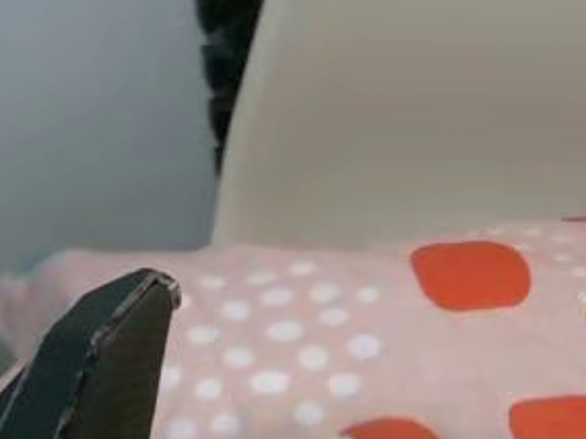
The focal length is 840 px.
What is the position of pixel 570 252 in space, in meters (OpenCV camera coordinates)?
(0.128, 0.015, 0.379)

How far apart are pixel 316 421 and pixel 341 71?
209 mm

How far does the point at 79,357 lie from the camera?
0.09 metres

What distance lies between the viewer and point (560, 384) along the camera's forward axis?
320 millimetres

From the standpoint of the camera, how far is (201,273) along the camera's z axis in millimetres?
422

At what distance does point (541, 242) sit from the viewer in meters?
0.39

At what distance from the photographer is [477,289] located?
381mm

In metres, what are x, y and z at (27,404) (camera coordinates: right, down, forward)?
(-0.024, 0.017, 0.079)

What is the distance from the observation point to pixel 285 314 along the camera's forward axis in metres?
0.40

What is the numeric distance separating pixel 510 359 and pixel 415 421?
0.152ft

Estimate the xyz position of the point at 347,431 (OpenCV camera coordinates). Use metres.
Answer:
(0.023, 0.085, 0.341)

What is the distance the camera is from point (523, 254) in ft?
1.28

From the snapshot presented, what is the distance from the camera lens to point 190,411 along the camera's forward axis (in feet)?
1.19

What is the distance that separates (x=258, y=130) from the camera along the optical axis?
1.582 feet
